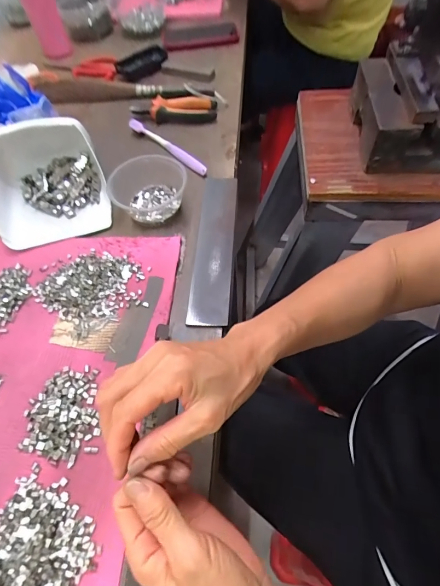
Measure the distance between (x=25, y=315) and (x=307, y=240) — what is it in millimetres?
478

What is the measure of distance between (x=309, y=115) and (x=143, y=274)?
0.48m

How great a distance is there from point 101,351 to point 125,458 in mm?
185

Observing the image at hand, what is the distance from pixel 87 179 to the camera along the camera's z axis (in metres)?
0.52

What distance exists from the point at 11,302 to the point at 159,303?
0.18m

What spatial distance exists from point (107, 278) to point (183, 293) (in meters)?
0.10

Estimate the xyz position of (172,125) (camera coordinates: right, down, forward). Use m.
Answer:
(-0.083, -0.294, 0.606)

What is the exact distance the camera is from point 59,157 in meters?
0.54

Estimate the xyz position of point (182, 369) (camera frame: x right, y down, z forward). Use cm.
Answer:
(-2.4, 4.9, 22.1)

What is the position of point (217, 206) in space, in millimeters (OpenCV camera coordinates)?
(-4, -124, 496)

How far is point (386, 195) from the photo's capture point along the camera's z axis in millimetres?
556

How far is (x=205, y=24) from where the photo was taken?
0.84 metres

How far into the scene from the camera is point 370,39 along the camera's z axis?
1.10m

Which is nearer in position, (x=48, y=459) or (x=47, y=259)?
(x=48, y=459)

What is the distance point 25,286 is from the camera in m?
0.43

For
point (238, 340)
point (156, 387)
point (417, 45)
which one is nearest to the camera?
point (156, 387)

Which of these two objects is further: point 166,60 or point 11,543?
point 166,60

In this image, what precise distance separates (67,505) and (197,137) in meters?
0.52

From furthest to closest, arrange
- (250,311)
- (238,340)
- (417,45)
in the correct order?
(250,311)
(417,45)
(238,340)

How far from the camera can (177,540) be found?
0.21m

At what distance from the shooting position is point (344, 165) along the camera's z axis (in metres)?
0.58

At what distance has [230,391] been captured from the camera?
9.39 inches

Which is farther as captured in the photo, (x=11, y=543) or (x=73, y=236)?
(x=73, y=236)
